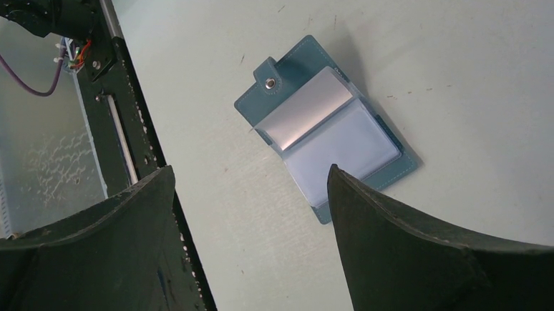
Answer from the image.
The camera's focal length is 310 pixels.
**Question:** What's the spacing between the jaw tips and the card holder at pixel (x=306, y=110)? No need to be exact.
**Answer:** ~0.17 m.

